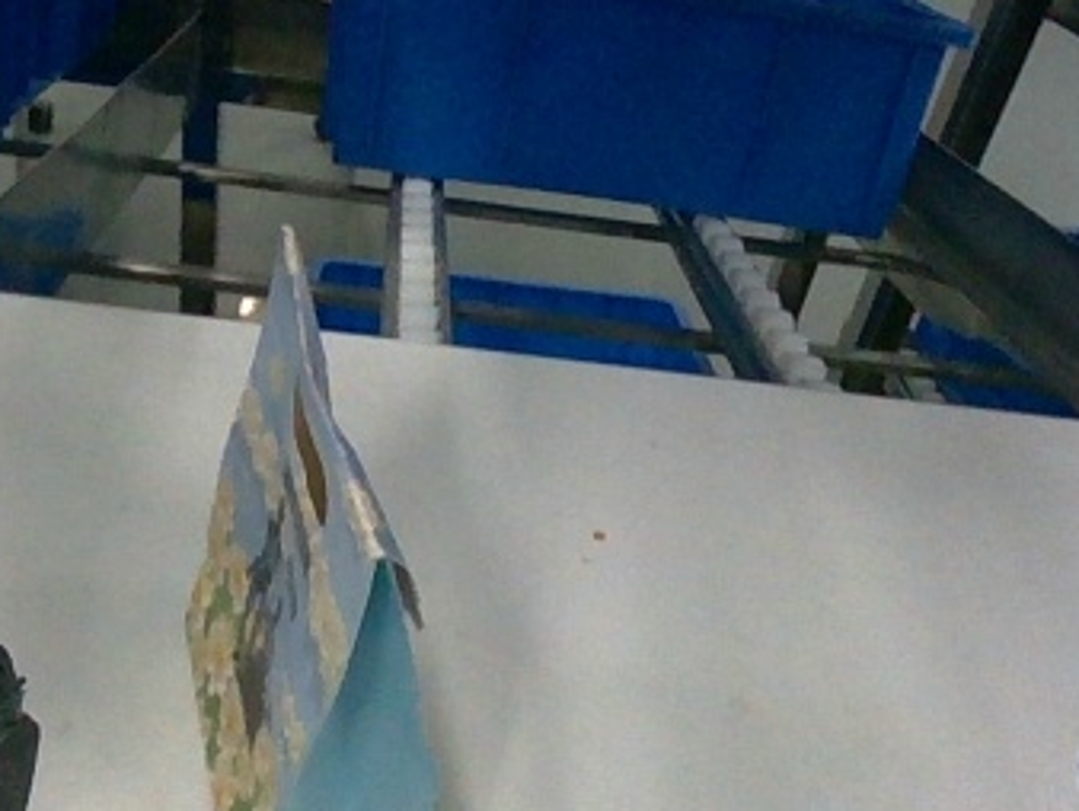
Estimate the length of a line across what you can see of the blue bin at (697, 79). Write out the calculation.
Actual span: about 43.9 cm
Edge pixels: (333, 29), (921, 111)
Span in pixels = sqrt((921 - 333)^2 + (111 - 29)^2) = 594 px
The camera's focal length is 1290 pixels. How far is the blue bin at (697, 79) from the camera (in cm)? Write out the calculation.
Depth = focal length * actual span / span in pixels = 1290 * 43.9 / 594 = 95.3 cm
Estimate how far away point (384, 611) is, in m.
0.268
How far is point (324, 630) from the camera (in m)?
0.290
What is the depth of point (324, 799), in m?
0.303
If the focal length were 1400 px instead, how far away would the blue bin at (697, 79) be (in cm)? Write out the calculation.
Depth = focal length * actual span / span in pixels = 1400 * 43.9 / 594 = 103.5 cm
